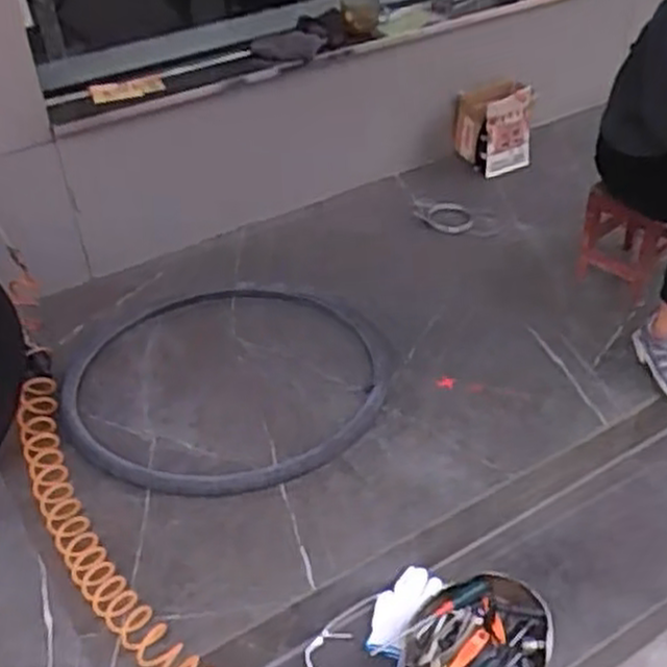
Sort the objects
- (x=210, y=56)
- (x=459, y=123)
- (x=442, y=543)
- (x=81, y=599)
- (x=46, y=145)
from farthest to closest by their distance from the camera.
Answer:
(x=459, y=123) → (x=210, y=56) → (x=46, y=145) → (x=442, y=543) → (x=81, y=599)

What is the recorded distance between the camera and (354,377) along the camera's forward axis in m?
1.805

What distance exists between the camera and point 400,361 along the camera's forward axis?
1841 millimetres

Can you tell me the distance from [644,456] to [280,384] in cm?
80.6

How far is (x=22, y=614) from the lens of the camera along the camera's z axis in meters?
1.371

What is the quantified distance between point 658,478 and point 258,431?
0.852 m

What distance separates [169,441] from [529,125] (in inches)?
54.33

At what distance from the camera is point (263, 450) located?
167.9 cm

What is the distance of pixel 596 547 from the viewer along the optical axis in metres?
1.636

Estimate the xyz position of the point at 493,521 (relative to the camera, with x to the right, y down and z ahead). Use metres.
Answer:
(0.308, 0.362, 1.590)

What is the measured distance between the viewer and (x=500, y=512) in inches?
62.75

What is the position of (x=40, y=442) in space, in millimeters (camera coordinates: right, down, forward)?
(-583, 217, 1635)

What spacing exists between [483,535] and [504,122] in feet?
3.908

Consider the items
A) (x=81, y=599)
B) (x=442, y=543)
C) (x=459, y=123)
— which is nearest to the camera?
(x=81, y=599)

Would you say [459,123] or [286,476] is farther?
[459,123]

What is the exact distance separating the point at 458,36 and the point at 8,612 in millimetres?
1696

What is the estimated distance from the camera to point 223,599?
1399 millimetres

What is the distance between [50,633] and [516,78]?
1.799 meters

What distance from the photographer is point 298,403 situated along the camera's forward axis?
5.790 feet

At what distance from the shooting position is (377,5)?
2.063m

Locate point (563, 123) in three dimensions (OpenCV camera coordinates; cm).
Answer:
(67.4, -61.4, 248.4)

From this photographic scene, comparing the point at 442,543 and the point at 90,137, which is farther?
the point at 90,137
